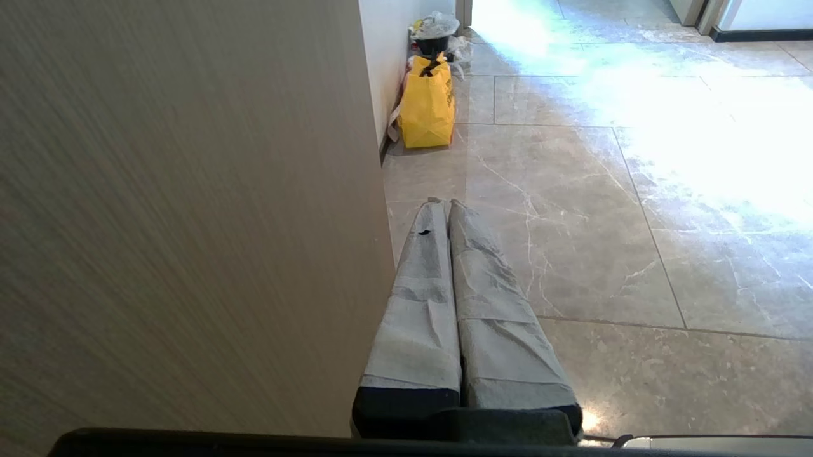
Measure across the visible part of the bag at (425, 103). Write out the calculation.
Physical span ≈ 30.1 cm
Endpoints: (421, 57), (429, 146)
Span in the image = √((429 - 421)² + (146 - 57)²) = 89 px
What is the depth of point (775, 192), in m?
1.16
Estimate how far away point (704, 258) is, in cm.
100.7
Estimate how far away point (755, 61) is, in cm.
176.0
